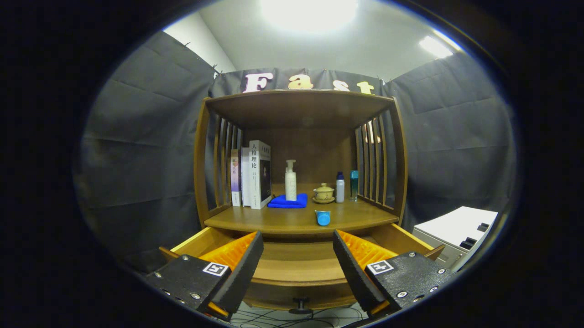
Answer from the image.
Is pixel 282,121 in excess of 10 inches from the lens? Write 1 for yes and 0 for no. Answer: 1
I need to know: is pixel 351,221 over 29 inches from the camera? Write 1 for yes and 0 for no. Answer: 0
Estimate the true distance between pixel 348,128 and pixel 179,184. Use a full sentence. Answer: Pixel 348,128 and pixel 179,184 are 40.3 inches apart.
Estimate the camera's range to pixel 179,184. Use a full sentence. Answer: The depth of pixel 179,184 is 28.1 inches.
Which is more close to camera, pixel 190,99 or pixel 348,128? Use a full sentence. Answer: In this photo, of pixel 190,99 and pixel 348,128, the one closer to the camera is pixel 348,128.
How far are pixel 276,185 and pixel 311,150 from each other? Use a full sentence. Answer: Taking depth into account, pixel 276,185 and pixel 311,150 are 9.3 inches apart.
